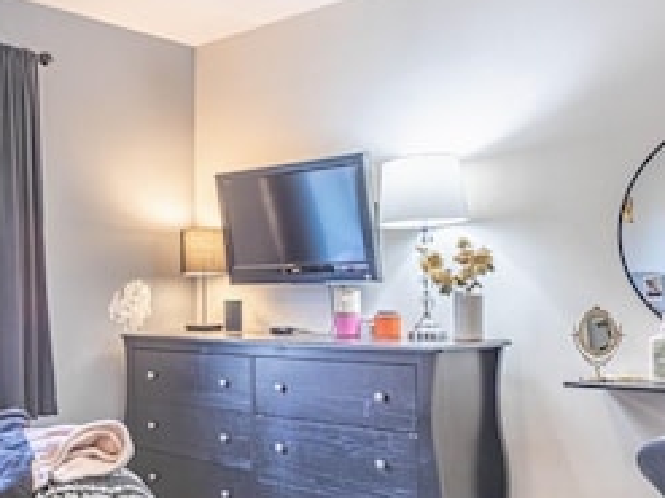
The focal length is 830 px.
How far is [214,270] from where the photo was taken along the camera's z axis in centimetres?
414

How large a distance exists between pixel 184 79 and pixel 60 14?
804mm

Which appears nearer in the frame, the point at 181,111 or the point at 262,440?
the point at 262,440

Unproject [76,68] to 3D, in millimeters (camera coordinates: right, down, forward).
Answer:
(-1213, -859, 3835)

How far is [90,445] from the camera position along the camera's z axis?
2.14 metres

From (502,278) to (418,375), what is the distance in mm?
723

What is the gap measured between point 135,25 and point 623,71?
2.17m

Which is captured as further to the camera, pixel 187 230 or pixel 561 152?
pixel 187 230

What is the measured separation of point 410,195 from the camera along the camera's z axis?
3.44 metres

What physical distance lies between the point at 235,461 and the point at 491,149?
5.25ft

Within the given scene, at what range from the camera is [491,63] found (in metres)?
3.52

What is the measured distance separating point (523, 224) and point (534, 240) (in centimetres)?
8

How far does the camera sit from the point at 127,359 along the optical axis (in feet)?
12.3

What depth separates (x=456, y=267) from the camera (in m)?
3.54

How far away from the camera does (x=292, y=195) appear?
374cm

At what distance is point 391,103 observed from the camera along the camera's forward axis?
3.77 meters

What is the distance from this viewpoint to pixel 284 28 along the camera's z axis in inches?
162

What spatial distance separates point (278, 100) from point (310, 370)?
60.1 inches

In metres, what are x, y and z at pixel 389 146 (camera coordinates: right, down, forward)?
(0.21, -0.44, 3.77)

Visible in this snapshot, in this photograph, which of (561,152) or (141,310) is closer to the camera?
(561,152)

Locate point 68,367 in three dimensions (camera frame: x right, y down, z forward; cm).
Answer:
(-123, 55, 369)
